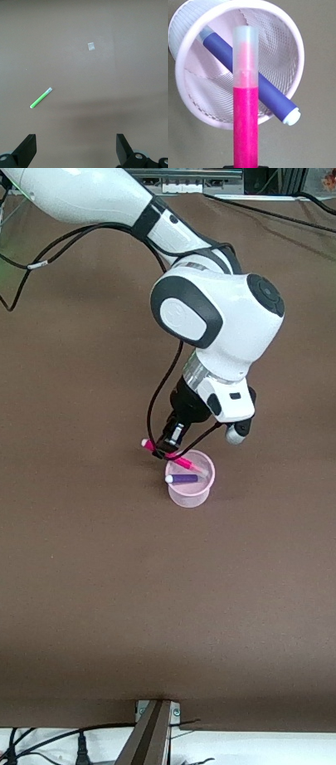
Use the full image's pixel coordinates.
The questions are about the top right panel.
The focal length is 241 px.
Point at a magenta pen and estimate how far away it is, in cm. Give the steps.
Location: (246, 142)
Opposite edges: (233, 132), (258, 132)
Size in the image = 258 - 233 = 25 px
Actual size: about 1.5 cm
Depth = focal length * actual size / size in the image = 241 * 1.5 / 25 = 14.5 cm
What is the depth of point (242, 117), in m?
0.14
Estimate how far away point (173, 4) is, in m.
0.21
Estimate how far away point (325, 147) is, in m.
0.39
